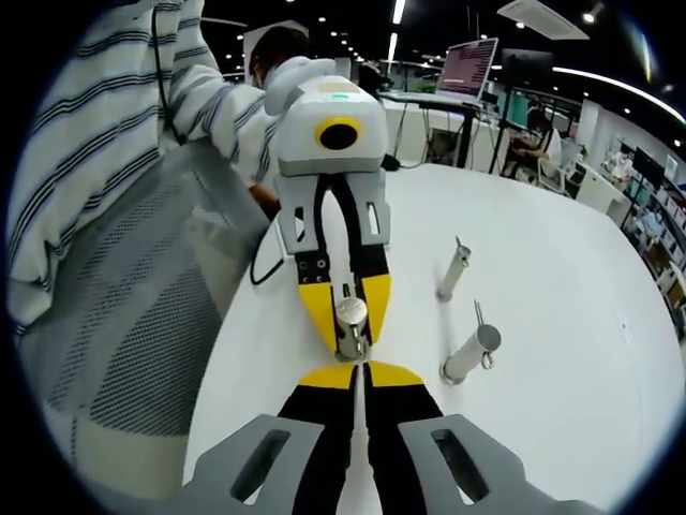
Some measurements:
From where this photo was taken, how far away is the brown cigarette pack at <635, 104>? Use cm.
This photo doesn't show any brown cigarette pack.
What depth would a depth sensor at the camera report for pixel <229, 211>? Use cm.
25.8 cm from the camera.
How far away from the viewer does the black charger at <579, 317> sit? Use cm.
I can't answer that: there isn't a black charger in the photo.
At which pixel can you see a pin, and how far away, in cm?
<351, 317>, 13.1 cm
